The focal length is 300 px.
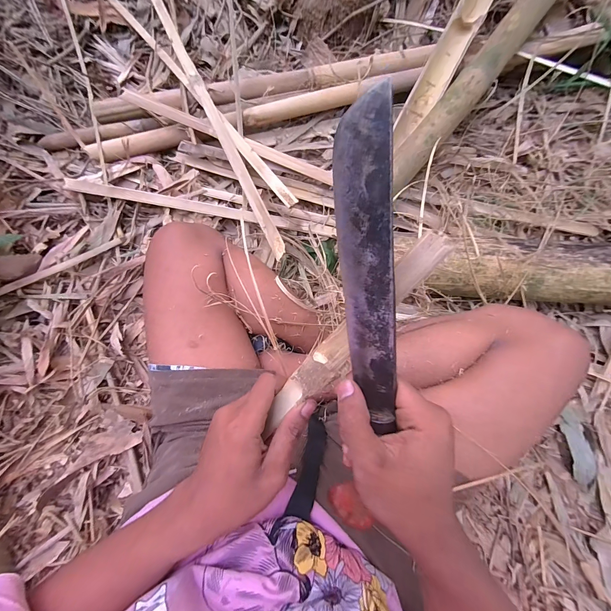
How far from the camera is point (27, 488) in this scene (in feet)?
1.459

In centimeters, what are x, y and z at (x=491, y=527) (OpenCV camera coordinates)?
(29.3, 34.8, 49.6)

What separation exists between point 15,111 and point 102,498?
2.908 feet

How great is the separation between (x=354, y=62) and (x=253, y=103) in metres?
0.262

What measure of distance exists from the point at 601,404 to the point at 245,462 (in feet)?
2.071

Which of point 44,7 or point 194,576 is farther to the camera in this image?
point 44,7

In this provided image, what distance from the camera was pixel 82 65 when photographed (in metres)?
0.718

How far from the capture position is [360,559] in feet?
1.022

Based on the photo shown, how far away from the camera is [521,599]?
1.475 feet

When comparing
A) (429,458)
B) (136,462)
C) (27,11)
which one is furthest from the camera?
(27,11)

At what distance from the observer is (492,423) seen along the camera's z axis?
14.53 inches

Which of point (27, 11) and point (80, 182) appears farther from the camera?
point (27, 11)

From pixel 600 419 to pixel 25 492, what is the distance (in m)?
0.933

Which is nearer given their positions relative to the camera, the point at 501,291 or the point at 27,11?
the point at 501,291

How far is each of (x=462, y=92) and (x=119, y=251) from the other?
0.770 meters

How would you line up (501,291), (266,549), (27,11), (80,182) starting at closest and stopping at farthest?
1. (266,549)
2. (501,291)
3. (80,182)
4. (27,11)

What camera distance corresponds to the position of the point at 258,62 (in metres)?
0.765

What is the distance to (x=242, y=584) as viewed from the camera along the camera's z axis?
0.260 m

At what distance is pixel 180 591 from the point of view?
0.245 metres

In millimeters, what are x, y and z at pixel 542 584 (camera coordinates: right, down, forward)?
(340, 401, 459)

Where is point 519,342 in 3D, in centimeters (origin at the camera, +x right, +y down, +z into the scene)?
(26.1, 4.3, 37.9)

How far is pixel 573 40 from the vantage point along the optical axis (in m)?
0.634

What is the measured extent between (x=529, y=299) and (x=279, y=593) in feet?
1.992
